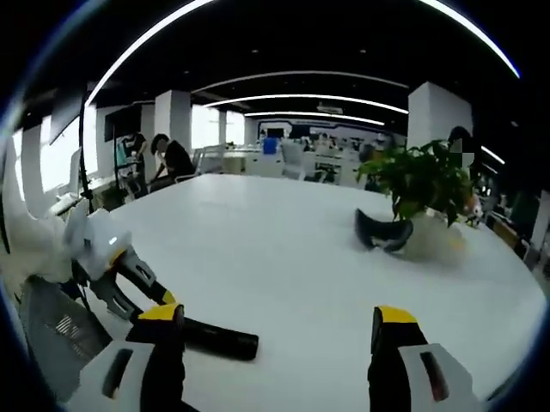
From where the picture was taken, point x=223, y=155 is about 265.7 cm away.
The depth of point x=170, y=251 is 39.4 cm.
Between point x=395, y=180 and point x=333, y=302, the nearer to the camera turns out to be point x=333, y=302.
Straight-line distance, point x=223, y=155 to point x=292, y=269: 269.4 cm.
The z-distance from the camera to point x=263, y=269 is 35.9 cm.
